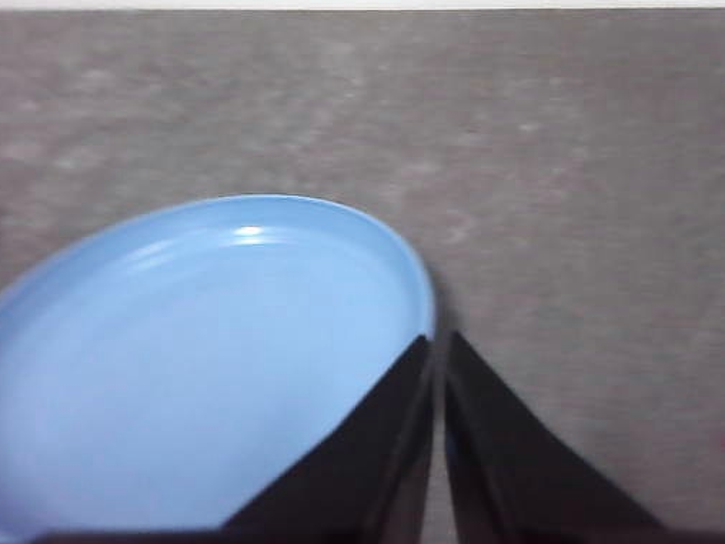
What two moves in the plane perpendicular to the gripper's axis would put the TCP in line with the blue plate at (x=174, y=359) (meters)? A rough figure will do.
0.12 m left and 0.10 m down.
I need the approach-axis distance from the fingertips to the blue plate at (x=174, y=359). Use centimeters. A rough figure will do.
14 cm.
